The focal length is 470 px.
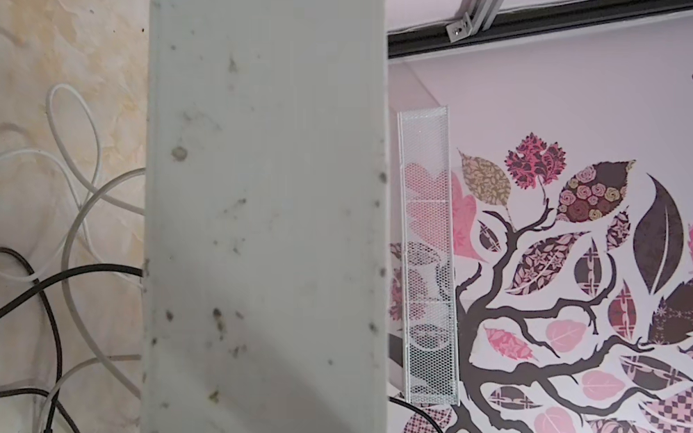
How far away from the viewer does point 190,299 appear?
0.07 m

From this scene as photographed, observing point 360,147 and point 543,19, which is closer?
point 360,147

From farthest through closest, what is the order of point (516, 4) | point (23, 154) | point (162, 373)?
point (516, 4) → point (23, 154) → point (162, 373)

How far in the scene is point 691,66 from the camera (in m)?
0.81

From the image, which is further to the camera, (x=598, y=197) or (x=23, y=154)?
(x=598, y=197)

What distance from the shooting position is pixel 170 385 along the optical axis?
0.225 ft

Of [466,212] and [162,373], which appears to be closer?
[162,373]

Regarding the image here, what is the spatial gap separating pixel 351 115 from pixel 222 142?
2.1cm

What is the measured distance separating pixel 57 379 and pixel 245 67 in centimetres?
32.9

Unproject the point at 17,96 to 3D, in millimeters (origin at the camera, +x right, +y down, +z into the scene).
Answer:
(-227, -79, 285)

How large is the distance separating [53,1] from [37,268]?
0.658 ft

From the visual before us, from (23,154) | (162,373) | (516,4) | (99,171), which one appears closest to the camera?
(162,373)

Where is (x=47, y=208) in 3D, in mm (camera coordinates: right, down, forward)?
(-220, -6, 308)

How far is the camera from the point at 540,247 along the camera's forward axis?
80.6 centimetres

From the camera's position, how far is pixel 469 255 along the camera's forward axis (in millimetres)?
813

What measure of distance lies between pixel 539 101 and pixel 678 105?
18.5cm

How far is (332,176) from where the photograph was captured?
74 mm

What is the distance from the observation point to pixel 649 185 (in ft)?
2.63

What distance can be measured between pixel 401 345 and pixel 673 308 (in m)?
0.39

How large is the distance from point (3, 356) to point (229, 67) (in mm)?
288

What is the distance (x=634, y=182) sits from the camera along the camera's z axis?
0.80m

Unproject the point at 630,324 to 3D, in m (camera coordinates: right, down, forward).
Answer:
(0.407, 0.151, 0.792)

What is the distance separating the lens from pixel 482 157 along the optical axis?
0.82 m
